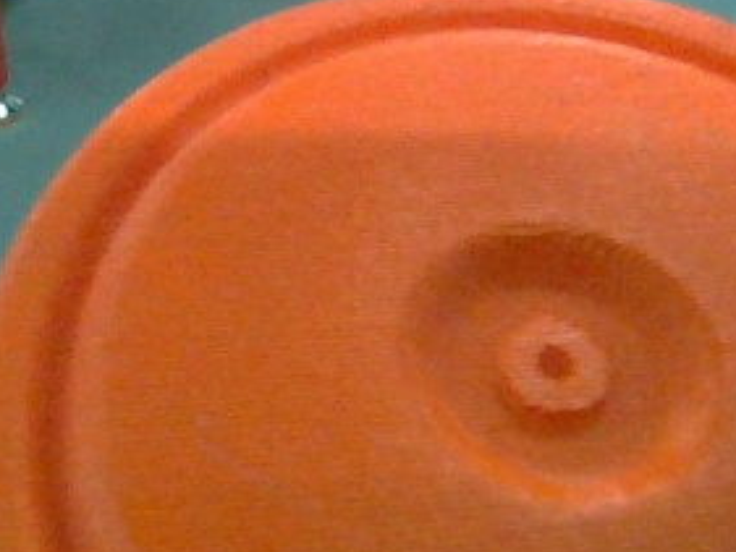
(1) Camera distance of the point at (475, 398) in inches? Round it.
Solution: 3 inches.
(2) What's the depth to the capacitor at pixel (553, 430)?
[A] 3 inches [B] 2 inches [C] 5 inches [D] 1 inch
Solution: A
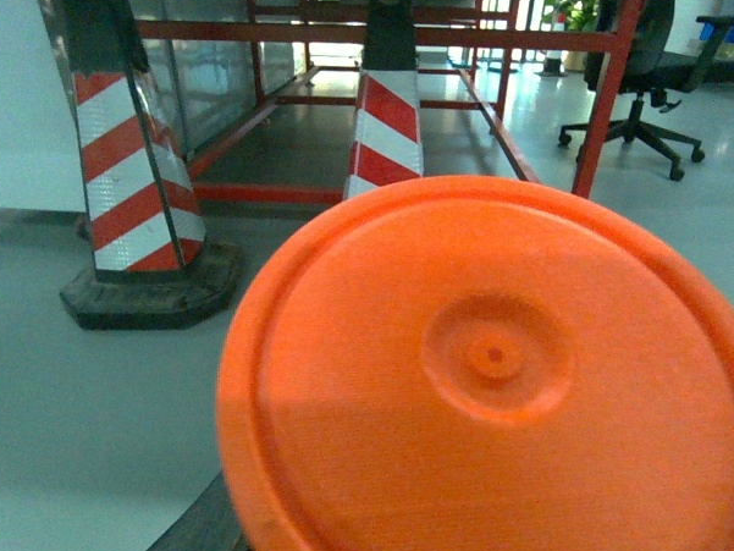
(3) Camera distance of the point at (92, 198)?
[A] 61 inches [B] 40 inches
Solution: B
(4) What's the depth to the capacitor at pixel (495, 386)?
[A] 2 inches [B] 5 inches [C] 3 inches
Solution: C
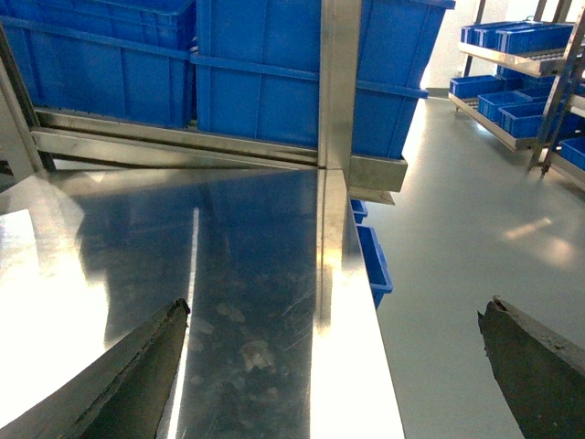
(5) Camera distance of the point at (147, 89)?
[A] 19 inches [B] 31 inches
Solution: B
(6) What's the depth to the steel frame post at pixel (338, 82)?
[A] 10 inches [B] 26 inches [C] 40 inches [D] 16 inches
Solution: B
